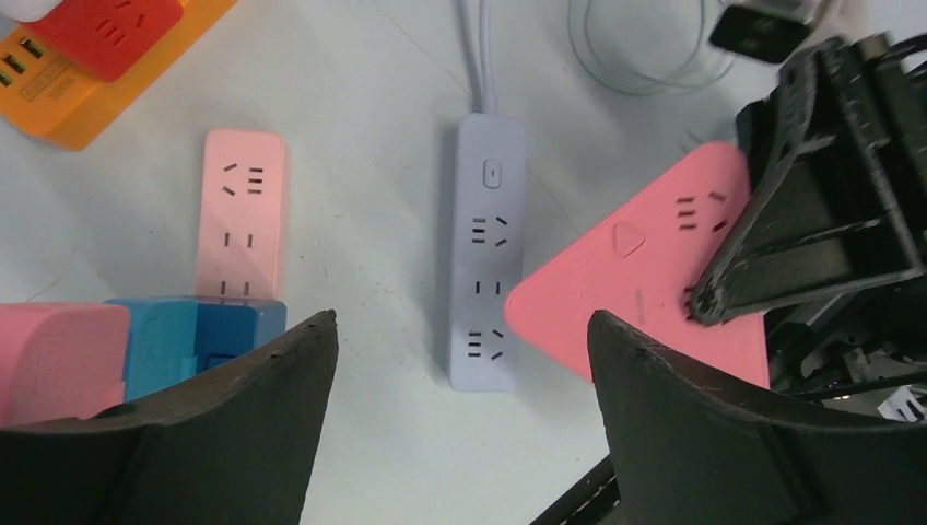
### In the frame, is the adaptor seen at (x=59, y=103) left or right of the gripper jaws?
left

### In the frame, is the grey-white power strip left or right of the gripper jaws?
right

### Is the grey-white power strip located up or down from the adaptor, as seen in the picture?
down

